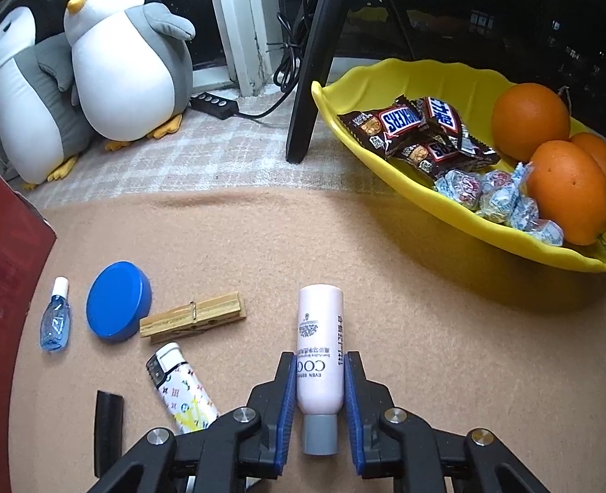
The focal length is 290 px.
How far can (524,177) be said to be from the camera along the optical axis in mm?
137

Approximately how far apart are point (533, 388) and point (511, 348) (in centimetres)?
2.8

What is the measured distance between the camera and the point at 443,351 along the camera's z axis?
0.409ft

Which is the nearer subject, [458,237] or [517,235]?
[517,235]

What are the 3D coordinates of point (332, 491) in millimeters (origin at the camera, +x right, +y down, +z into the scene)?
(12, 109, 93)

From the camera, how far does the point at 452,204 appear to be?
0.107 m

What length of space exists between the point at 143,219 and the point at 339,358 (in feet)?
0.573

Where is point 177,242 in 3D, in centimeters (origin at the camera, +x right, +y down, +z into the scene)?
(-8.3, -0.5, 17.7)

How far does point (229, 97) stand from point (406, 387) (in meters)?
0.319

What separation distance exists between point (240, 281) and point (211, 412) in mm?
72

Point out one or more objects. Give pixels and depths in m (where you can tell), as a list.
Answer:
- black stick (107, 427): 0.103 m
- patterned lighter (181, 389): 0.116 m
- grey cap (320, 436): 0.094 m
- small blue dropper bottle (55, 322)
- blue round lid (118, 300): 0.144 m
- yellow bowl (485, 237): 0.115 m

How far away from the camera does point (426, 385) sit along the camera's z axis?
0.116 m

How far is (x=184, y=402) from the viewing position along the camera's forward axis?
11.2 cm

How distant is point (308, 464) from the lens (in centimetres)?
10.2

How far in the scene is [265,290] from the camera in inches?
5.99

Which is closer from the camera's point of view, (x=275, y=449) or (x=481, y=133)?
(x=275, y=449)

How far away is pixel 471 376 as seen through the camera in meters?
0.115

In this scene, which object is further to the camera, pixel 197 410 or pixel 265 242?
pixel 265 242
